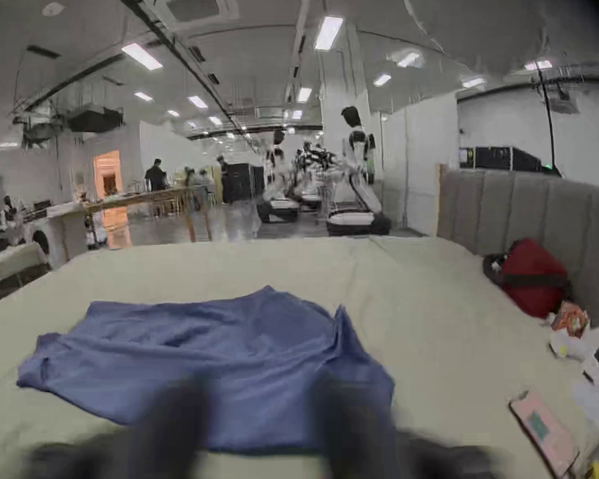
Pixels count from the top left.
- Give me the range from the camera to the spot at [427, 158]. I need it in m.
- around 2.64 meters
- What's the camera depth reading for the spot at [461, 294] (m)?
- around 0.53 meters
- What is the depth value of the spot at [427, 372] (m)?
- around 0.30 meters
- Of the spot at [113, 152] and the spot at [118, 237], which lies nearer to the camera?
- the spot at [118, 237]
